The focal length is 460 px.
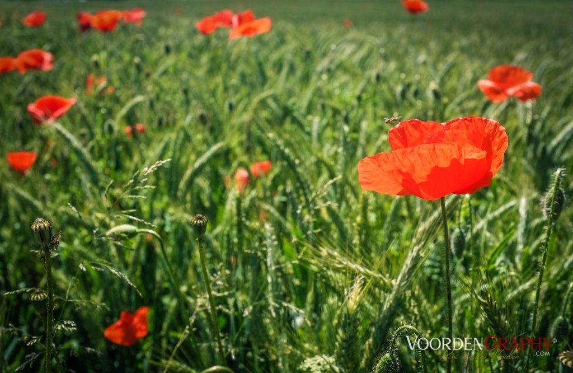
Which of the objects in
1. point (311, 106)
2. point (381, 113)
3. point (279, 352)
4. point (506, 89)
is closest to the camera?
point (279, 352)

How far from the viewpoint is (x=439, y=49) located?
599 centimetres

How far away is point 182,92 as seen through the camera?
2346 mm

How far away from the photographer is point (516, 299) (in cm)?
99

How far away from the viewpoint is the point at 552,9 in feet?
61.1

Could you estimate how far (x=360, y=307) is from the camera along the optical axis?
75 centimetres

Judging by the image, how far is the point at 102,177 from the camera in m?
1.42

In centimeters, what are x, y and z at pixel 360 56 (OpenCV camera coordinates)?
(60, -105, 371)

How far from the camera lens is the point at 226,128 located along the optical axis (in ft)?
6.39

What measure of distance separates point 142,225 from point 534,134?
1.32 meters

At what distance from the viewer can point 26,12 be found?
12734 millimetres

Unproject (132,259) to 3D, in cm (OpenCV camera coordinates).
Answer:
(-42, 20, 125)

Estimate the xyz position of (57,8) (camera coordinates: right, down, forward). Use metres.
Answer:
(-9.18, -7.14, 18.45)

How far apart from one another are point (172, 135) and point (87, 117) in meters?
0.47

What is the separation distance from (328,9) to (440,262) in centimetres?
2191

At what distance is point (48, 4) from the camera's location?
21.6 meters

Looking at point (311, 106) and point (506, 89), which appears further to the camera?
point (311, 106)

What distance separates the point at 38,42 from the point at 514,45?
22.2ft

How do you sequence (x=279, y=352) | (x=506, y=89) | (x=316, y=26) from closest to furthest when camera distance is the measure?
(x=279, y=352), (x=506, y=89), (x=316, y=26)

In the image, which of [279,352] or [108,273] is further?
[108,273]

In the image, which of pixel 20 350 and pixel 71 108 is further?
pixel 71 108

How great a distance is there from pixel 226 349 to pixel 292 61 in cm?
242

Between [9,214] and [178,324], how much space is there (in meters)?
0.87
